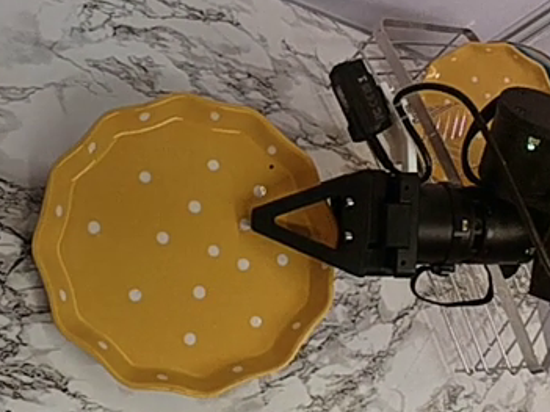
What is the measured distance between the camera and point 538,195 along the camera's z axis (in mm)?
315

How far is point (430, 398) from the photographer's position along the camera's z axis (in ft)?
1.70

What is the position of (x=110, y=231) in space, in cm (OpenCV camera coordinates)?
(-10.8, 1.7, 33.6)

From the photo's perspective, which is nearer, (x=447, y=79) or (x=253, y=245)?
(x=253, y=245)

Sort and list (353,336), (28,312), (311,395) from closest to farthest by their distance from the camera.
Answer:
(28,312) → (311,395) → (353,336)

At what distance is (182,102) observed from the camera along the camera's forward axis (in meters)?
0.36

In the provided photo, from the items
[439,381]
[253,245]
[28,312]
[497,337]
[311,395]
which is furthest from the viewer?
[497,337]

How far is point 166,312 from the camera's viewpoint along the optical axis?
1.126ft

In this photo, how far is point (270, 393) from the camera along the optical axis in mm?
390

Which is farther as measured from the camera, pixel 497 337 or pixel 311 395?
pixel 497 337

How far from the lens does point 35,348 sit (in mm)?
288

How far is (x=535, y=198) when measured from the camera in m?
0.32

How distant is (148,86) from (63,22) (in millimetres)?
90

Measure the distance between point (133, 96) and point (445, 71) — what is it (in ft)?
1.20

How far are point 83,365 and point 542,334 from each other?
2.431ft

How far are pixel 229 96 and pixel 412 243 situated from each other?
242 millimetres

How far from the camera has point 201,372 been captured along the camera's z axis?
343mm

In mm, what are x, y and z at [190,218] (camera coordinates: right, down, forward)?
(-59, 9, 365)

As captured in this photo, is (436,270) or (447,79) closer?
(436,270)

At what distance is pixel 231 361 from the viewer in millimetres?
356

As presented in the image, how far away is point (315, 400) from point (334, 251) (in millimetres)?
153

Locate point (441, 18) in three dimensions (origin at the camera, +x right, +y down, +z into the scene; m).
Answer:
(0.269, -0.292, 0.777)

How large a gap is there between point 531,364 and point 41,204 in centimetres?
47.2
